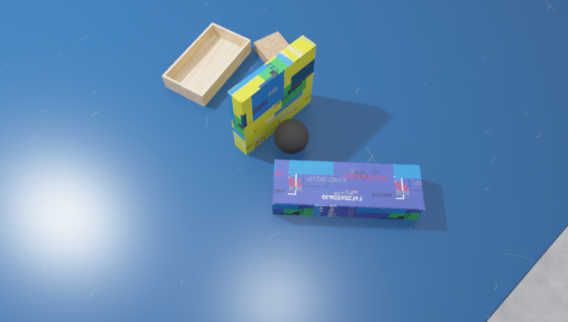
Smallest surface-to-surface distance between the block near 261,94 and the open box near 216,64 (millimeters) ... 67
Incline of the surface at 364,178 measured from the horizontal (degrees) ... 0
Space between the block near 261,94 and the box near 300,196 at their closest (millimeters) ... 38
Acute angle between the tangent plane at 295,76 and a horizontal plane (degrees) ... 90
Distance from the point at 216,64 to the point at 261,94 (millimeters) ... 156
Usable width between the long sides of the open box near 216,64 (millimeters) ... 55
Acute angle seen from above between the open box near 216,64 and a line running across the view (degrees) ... 59
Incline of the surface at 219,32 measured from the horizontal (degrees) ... 89
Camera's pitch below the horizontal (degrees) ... 60
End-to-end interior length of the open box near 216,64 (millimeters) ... 101
